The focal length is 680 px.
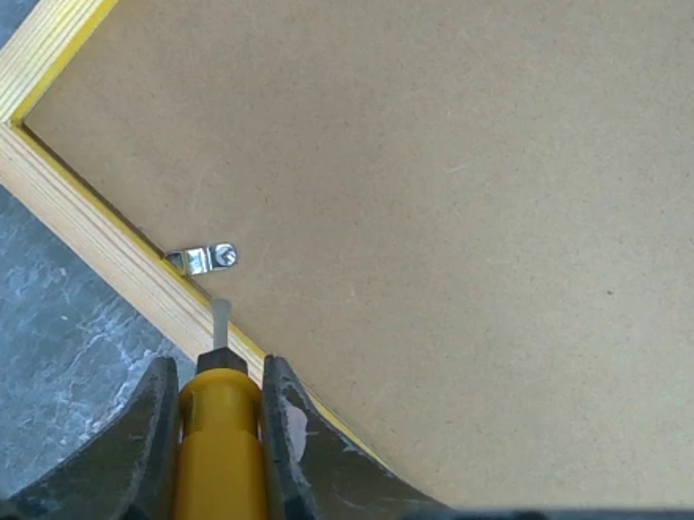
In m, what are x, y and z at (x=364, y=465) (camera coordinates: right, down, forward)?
(0.002, 0.027, 0.090)

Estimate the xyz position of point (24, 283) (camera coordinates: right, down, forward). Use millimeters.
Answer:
(-109, 8, 218)

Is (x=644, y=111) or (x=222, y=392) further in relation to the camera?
(x=644, y=111)

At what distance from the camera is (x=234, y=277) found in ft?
0.70

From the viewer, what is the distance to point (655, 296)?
218 millimetres

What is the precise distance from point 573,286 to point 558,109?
5.2 cm

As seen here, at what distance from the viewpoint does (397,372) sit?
8.58 inches

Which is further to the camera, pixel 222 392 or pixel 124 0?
pixel 124 0

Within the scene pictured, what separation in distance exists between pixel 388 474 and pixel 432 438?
0.457ft

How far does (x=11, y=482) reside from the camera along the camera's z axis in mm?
225

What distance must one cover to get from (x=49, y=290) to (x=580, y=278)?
0.17m

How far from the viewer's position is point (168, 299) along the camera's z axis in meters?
0.21

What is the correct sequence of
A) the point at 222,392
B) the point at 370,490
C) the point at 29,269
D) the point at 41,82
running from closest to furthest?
the point at 370,490 → the point at 222,392 → the point at 41,82 → the point at 29,269

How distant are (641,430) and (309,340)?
4.10 inches

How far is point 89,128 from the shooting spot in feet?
0.68

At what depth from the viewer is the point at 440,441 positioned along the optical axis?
8.69 inches

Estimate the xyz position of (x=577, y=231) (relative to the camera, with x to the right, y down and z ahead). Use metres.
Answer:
(0.066, -0.008, 0.215)

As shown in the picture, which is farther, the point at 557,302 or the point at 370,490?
the point at 557,302

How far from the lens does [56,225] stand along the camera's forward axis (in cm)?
19.9

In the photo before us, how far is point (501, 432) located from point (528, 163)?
0.08m

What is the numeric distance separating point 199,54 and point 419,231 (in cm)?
8.5

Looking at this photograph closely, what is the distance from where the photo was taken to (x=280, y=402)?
4.32 inches

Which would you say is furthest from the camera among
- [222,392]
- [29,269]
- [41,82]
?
[29,269]
